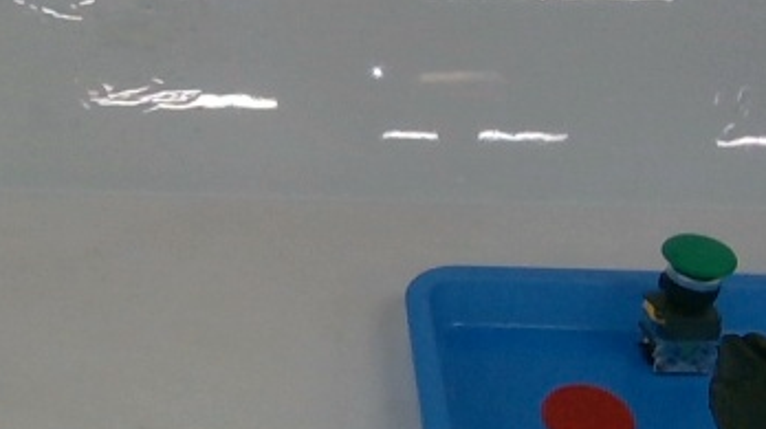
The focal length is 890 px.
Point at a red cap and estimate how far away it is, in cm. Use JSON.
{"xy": [591, 419], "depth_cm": 37.7}
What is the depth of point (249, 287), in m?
0.60
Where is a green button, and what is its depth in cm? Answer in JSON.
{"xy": [703, 258], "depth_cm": 48.6}
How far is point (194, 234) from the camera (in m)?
0.66
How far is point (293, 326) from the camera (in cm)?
55.8
